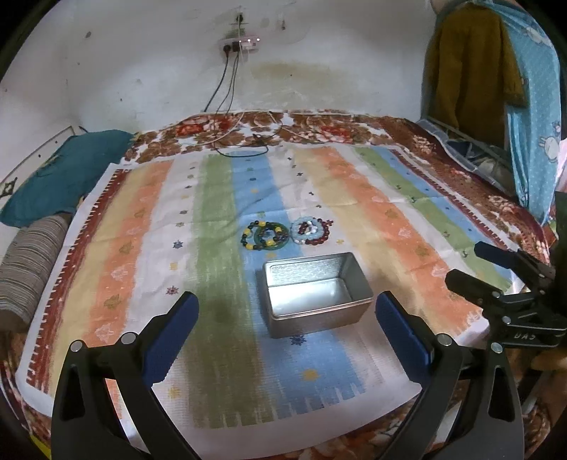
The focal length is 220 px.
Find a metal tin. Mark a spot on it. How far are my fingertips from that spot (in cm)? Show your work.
Where the fingertips would meet: at (286, 289), depth ≈ 13.1 cm
Metal tin: at (310, 294), depth ≈ 34.1 cm
Ahead = object depth - fingertip depth = 34.1 - 13.1 = 21.0 cm
Right of the fingertips ≈ 3.7 cm
Down from the fingertips ≈ 6.4 cm
Straight-line distance = sqrt(ahead^2 + right^2 + down^2) = sqrt(21.0^2 + 3.7^2 + 6.4^2) = 22.3 cm
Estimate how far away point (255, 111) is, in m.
0.936
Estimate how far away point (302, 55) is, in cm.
79.4
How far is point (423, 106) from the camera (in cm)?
105.8
